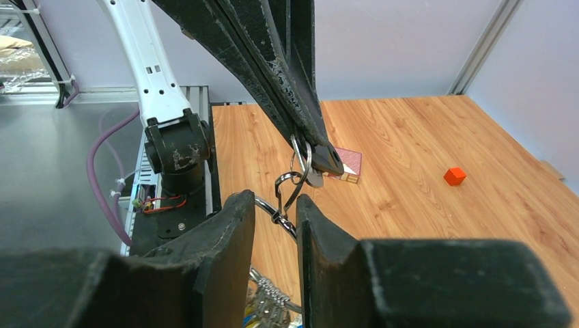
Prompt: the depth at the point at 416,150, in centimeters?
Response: approximately 63.7 cm

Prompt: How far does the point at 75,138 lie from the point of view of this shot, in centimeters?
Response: approximately 55.4 cm

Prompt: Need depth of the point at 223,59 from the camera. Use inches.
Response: approximately 4.3 in

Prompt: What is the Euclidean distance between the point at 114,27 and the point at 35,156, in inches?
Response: approximately 12.6 in

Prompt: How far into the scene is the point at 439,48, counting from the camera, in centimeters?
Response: approximately 76.3 cm

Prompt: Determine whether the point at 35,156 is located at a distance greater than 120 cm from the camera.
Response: no

